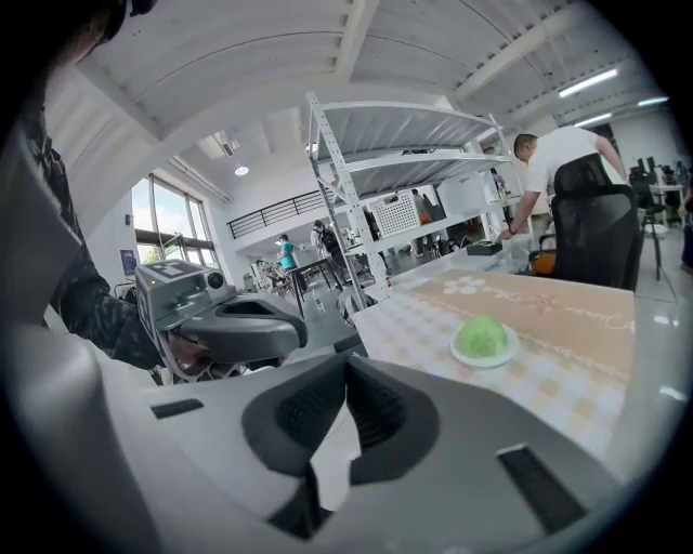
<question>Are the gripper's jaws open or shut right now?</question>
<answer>The gripper looks closed or nearly so, with its dark fingertips meeting.</answer>
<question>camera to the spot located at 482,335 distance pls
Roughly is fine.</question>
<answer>Depth: 0.3 meters.</answer>
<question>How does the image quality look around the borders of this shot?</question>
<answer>The view is strongly curved like a fisheye lens, and the corners are dark.</answer>
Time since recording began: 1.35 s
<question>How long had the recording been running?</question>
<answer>1.35 s</answer>
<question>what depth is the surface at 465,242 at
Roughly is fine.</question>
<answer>I'd say 1.8 meters.</answer>
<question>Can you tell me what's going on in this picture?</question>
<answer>A gripper is held near a table with a checked covering and a round green item on a white plate, in a bright workshop with metal shelves and several people.</answer>
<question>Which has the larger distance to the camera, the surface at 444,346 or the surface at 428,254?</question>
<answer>The surface at 428,254, I'd say.</answer>
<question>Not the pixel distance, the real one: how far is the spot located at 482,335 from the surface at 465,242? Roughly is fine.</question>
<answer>I'd say 2.1 meters.</answer>
